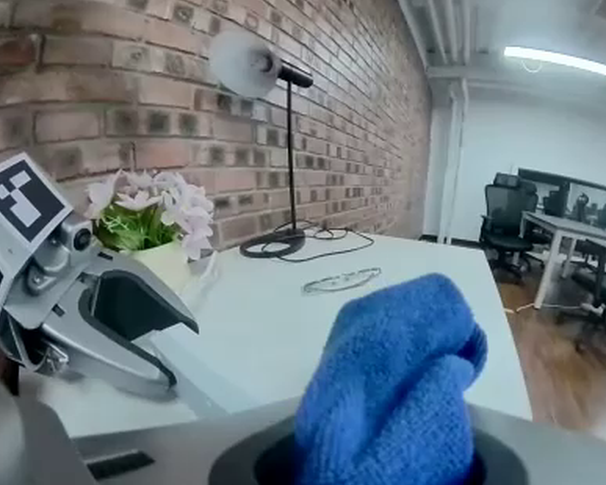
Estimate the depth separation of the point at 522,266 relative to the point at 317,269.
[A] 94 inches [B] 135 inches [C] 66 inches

C

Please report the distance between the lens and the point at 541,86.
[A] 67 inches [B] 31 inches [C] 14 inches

A

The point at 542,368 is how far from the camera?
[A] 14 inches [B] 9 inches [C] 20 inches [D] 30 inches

D

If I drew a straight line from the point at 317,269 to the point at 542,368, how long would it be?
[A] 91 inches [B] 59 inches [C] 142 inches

B

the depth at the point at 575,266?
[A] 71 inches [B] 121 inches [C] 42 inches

A

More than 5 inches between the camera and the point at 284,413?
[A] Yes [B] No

B

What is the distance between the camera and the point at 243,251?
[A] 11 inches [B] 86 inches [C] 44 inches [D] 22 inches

D

